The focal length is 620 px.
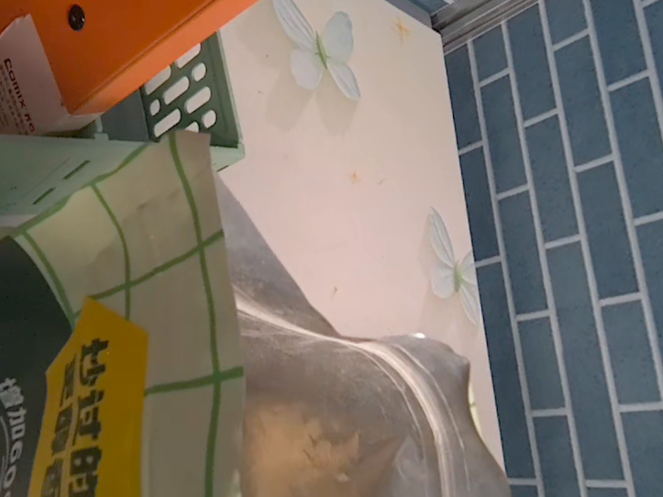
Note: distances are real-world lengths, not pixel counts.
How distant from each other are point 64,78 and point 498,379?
572mm

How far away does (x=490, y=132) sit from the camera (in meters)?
0.71

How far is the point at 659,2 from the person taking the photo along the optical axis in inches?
24.23

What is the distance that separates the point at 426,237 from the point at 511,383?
0.19 meters

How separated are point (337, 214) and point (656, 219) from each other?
301 mm

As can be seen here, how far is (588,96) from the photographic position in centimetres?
64.8

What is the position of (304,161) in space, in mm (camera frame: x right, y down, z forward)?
(-25, -62, 485)

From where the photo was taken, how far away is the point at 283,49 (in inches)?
19.44

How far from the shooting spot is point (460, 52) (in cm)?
73.5

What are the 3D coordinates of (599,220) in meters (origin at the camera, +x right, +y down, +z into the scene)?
(0.248, -0.023, 0.634)

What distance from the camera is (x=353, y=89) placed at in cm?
55.8

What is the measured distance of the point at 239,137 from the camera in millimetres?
306

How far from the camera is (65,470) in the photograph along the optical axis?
0.11 metres

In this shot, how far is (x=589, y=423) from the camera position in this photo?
625 millimetres

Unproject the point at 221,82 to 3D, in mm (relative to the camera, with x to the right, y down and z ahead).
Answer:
(-58, -78, 310)
